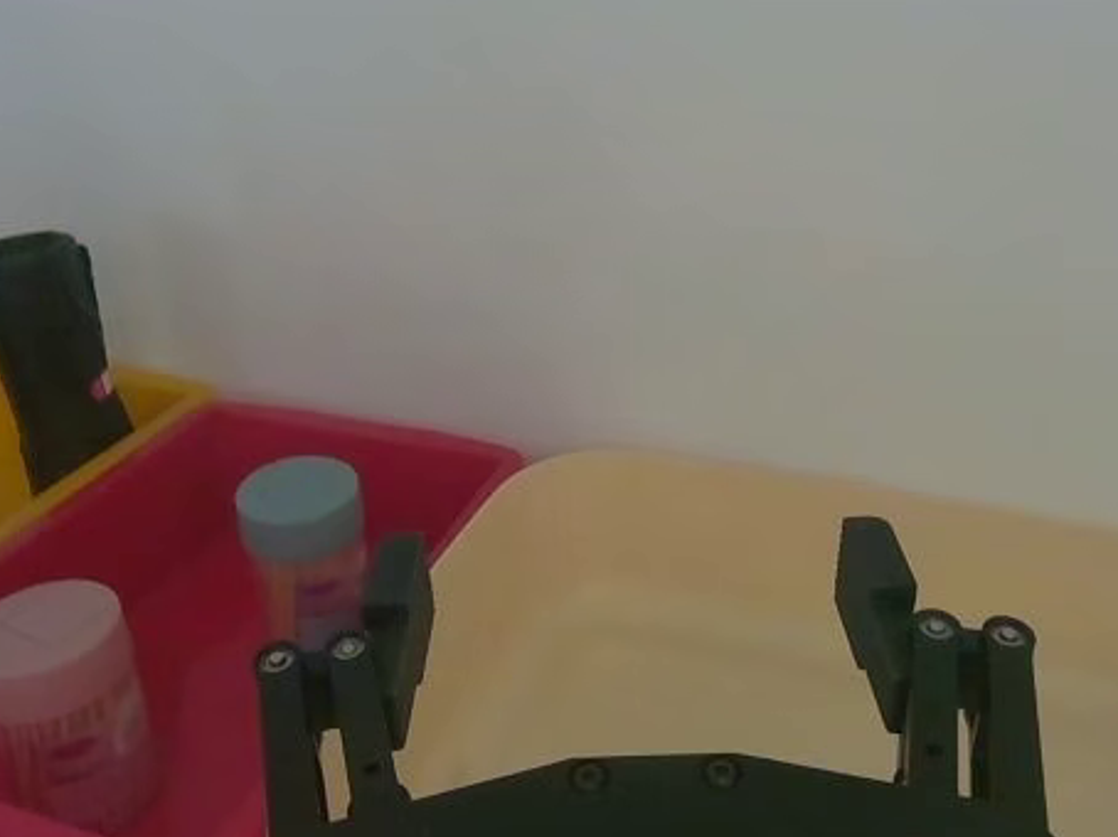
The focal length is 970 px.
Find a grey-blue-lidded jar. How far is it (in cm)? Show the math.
Location: (299, 508)
Opposite edges: (255, 559), (362, 545)
Apparent span = √((362 − 255)² + (559 − 545)²) = 108 px
Actual span ≈ 4.2 cm
Distance from the camera = focal length × actual span / apparent span = 970 × 4.2 / 108 = 37.7 cm
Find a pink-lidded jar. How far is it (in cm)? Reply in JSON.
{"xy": [45, 658], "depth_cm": 30.7}
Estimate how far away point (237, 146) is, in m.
0.453
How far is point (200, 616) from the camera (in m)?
0.440
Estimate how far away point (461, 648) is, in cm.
37.8
